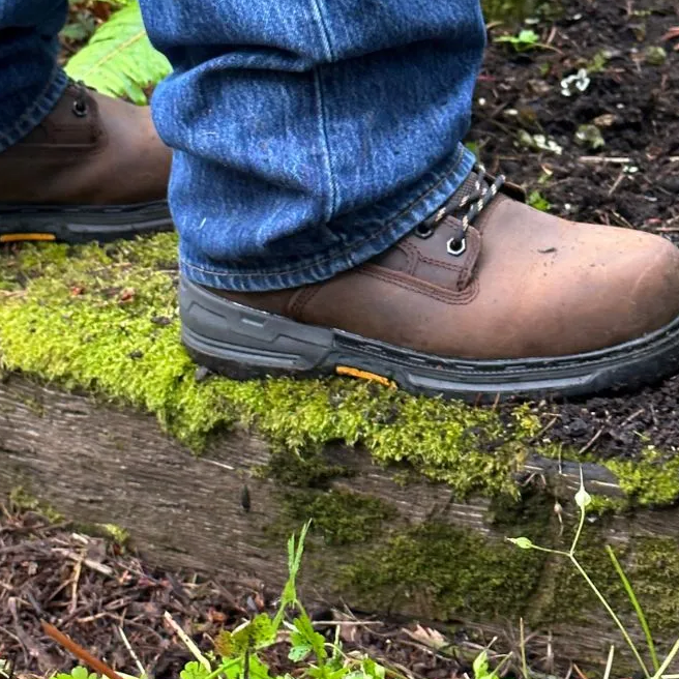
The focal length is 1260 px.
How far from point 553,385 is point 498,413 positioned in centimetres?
9

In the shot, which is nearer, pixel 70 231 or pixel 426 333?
pixel 426 333

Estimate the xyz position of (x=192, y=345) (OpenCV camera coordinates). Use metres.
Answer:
(-0.24, 0.01, 2.02)

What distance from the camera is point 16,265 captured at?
238cm

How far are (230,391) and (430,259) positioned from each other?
399 mm

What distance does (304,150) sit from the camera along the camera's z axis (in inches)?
67.4

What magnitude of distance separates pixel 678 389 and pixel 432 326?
14.7 inches

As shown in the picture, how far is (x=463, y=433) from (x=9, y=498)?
93 centimetres

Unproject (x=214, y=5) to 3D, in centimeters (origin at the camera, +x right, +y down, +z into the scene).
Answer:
(-16, -43, 163)

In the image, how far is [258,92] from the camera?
170 centimetres

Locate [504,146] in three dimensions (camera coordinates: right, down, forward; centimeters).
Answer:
(34, -40, 259)

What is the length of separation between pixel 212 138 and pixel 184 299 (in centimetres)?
34

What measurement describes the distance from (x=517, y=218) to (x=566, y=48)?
105 centimetres

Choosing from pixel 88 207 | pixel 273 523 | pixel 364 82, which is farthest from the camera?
pixel 88 207

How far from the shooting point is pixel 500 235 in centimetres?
189

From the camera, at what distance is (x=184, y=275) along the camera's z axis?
1985mm

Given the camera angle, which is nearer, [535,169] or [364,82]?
[364,82]

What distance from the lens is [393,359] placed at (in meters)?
1.92

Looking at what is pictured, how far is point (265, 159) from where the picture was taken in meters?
1.72

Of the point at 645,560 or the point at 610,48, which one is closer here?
the point at 645,560

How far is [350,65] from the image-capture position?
1.70 meters

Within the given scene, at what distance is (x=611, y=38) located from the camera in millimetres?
2826

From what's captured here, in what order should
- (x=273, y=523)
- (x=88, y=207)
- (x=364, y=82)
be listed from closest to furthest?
(x=364, y=82) → (x=273, y=523) → (x=88, y=207)
